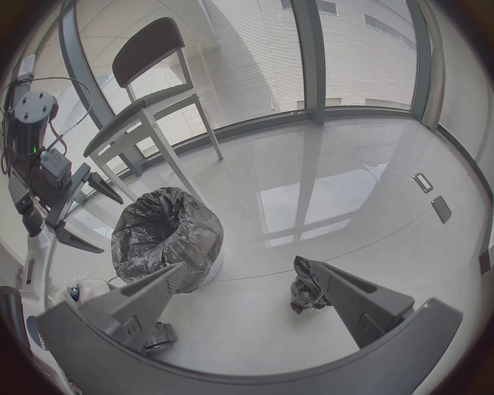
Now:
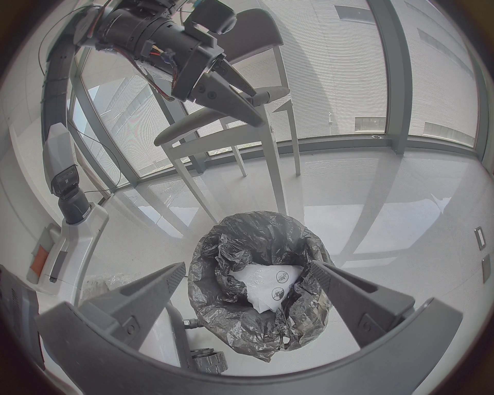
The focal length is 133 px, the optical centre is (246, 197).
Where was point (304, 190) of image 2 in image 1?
[225, 171]
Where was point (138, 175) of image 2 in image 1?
[83, 193]
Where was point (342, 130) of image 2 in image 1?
[262, 112]
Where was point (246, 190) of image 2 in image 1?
[177, 182]
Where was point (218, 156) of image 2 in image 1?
[153, 156]
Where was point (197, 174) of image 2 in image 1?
[136, 178]
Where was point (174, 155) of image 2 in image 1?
[101, 162]
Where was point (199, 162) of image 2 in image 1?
[135, 166]
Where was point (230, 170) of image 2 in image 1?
[164, 168]
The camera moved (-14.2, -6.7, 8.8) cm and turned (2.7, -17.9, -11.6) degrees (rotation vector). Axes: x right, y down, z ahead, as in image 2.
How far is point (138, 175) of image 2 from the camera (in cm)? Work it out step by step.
In image 1: (83, 193)
Lens distortion: too large to triangulate
Estimated depth: about 166.2 cm
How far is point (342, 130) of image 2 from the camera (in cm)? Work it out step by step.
In image 1: (262, 112)
Lens distortion: too large to triangulate
Estimated depth: about 71.6 cm
